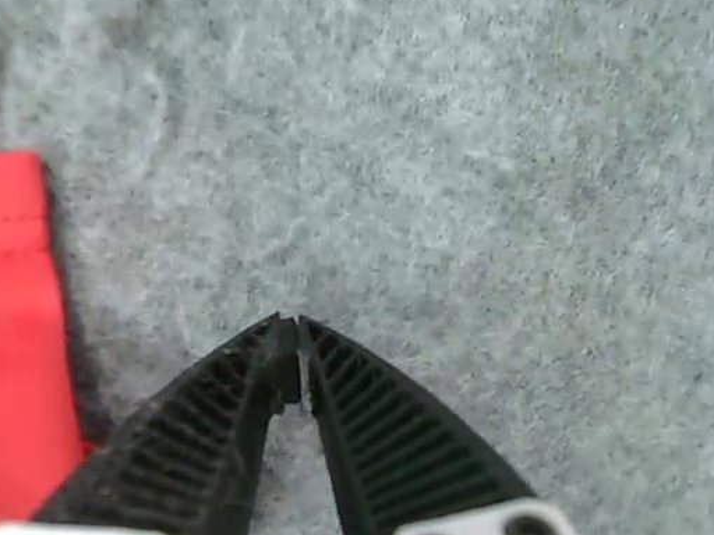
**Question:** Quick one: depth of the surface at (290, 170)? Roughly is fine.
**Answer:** 13 cm

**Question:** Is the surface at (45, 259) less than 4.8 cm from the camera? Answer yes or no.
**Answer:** no

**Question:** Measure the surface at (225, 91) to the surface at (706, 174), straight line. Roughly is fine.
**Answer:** 12 cm

